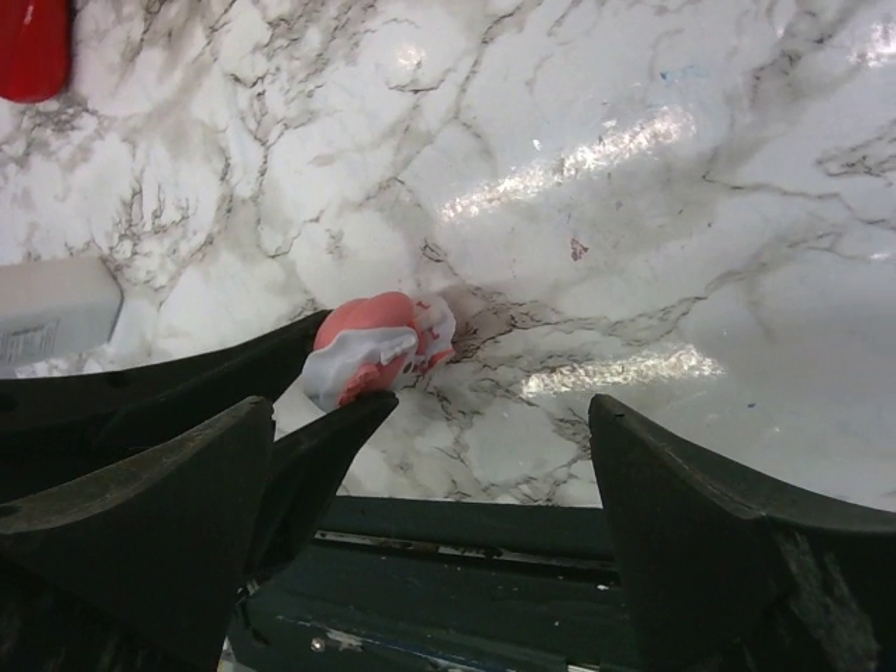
What is the current distance between the fingertips and the small pink toy? Answer in inches. Reply in plain English.
The straight-line distance between the gripper tips and the small pink toy is 1.9 inches.
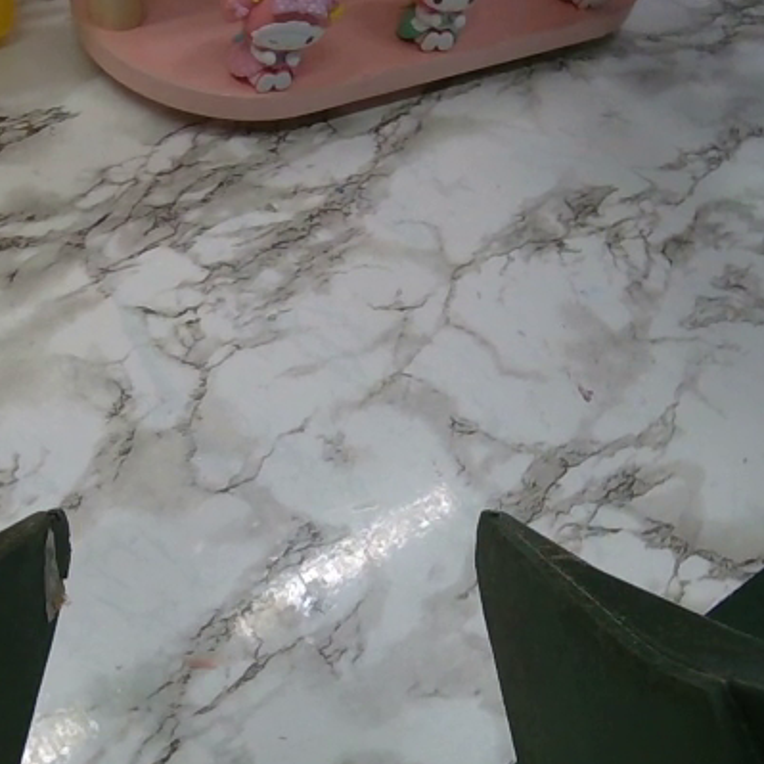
What is the current distance between the fingertips and the small pink toy seen at (x=286, y=8)? Answer in inches. Reply in plain English.
The straight-line distance between the gripper tips and the small pink toy seen at (x=286, y=8) is 11.3 inches.
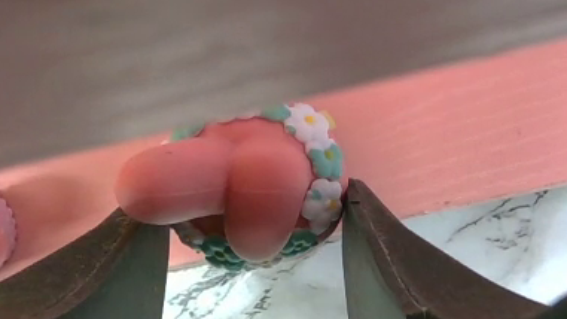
What is the current distance between the fingertips and the small pink toy seen at (x=249, y=187)? Answer in inches. Reply in plain English.
The straight-line distance between the gripper tips and the small pink toy seen at (x=249, y=187) is 1.3 inches.
